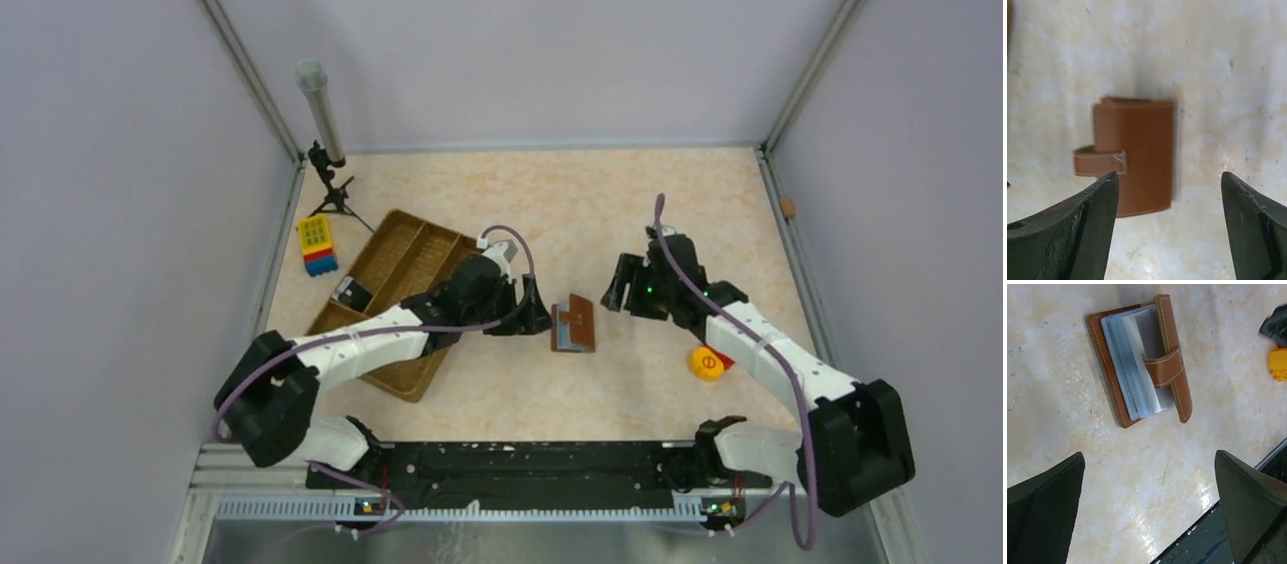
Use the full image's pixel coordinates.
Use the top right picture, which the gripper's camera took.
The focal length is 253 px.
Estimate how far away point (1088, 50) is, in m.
0.263
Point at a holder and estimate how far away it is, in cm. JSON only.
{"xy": [1133, 154], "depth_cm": 22.2}
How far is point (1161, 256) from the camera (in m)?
0.281
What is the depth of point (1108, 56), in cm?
25.5
